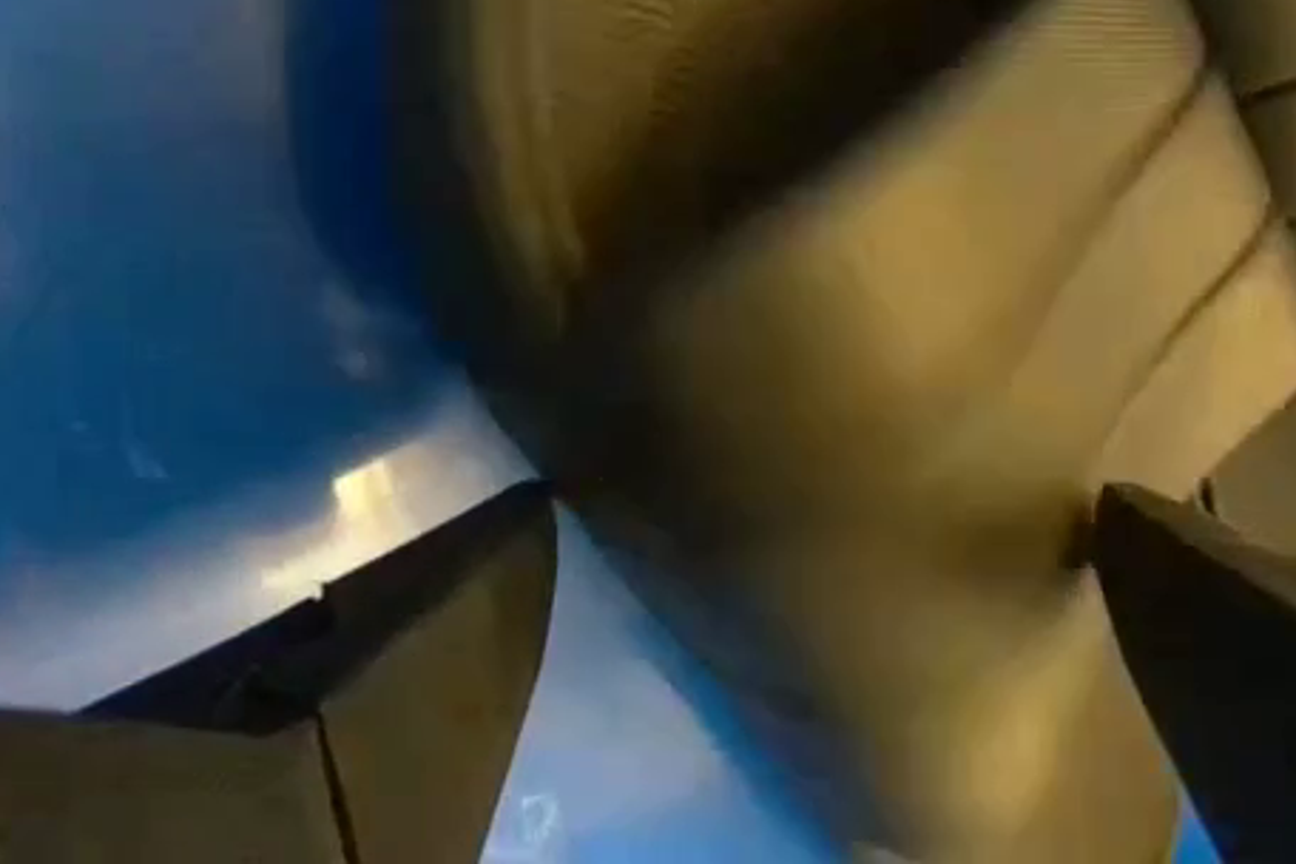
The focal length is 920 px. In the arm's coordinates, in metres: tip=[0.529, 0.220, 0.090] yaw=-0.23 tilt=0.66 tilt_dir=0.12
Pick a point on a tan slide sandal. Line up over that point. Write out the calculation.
Tan slide sandal: at (882, 328)
Spot straight below the gripper: (831, 522)
Error right in the image ≈ -0.004 m
Error up in the image ≈ 0.024 m
Image right, in the arm's axes = (cos(yaw), sin(yaw)) = (cos(-0.23), sin(-0.23)) = (0.974, -0.228)
Image up, in the arm's axes = (-sin(yaw), cos(yaw)) = (0.228, 0.974)
Move = error right × image right + error up × image up = -0.004 × (0.974, -0.228) + 0.024 × (0.228, 0.974) = (0.002, 0.024) m
New position = tip + move = (0.529, 0.220) + (0.002, 0.024) = (0.531, 0.244) m
Distance to move = √(0.002² + 0.024²) = 0.024 m
Lined up before moving (within 0.02 m)? 0.024 ≥ 0.02, so no
